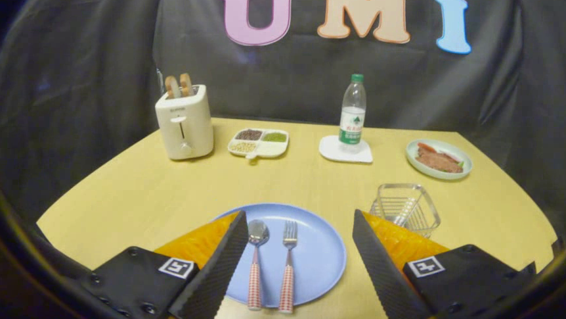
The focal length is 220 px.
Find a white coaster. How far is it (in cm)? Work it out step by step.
Location: (352, 153)
Edge pixels: (319, 145), (371, 153)
Size in pixels = √((371 - 319)² + (153 - 145)²) = 53 px
True size ≈ 14.7 cm
Depth = focal length · true size / size in pixels = 220 · 14.7 / 53 = 61.0 cm
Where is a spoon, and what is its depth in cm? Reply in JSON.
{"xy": [259, 232], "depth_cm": 29.1}
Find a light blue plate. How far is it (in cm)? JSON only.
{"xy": [320, 257], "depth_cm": 25.9}
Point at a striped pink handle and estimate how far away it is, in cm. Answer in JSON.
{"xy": [256, 277], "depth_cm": 20.5}
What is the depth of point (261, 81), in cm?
79.3
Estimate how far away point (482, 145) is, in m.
0.772
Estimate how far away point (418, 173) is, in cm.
48.1
